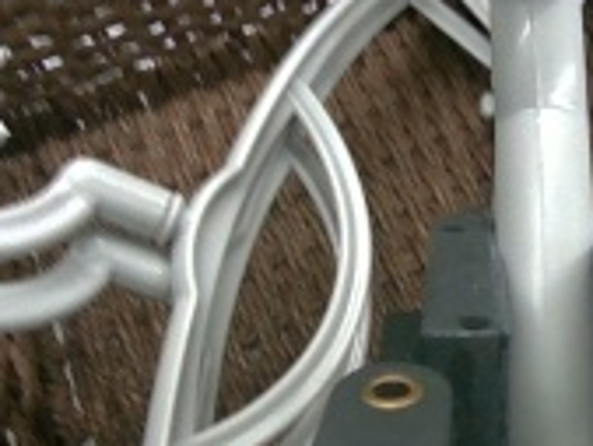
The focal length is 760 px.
For the spot at (201, 180) and the spot at (342, 201), which is farther from the camera?
The spot at (201, 180).
For the spot at (271, 114) and the spot at (187, 29), which is farther from the camera?
The spot at (187, 29).
For the spot at (243, 170) and the spot at (159, 180), which is farther from the camera?
The spot at (159, 180).
what is distance of the spot at (135, 163) to the camera
12.4 inches.
The spot at (201, 180) is how far from the spot at (271, 114)?
3.3 inches.
Can you measure the spot at (159, 180) to the spot at (243, 170)?
3.8 inches.
